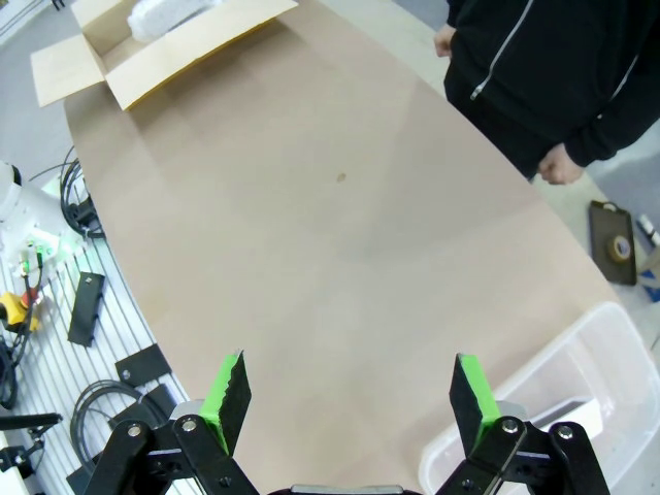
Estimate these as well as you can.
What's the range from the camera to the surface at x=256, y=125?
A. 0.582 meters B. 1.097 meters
A.
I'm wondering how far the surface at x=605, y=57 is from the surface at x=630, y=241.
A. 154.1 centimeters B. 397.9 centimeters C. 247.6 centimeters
A.
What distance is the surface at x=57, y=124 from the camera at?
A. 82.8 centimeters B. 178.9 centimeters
B.
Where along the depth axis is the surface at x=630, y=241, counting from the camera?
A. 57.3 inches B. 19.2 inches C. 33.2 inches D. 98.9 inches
A.
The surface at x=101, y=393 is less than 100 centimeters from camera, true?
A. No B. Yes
B.
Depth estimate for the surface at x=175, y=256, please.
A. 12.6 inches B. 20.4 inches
B.
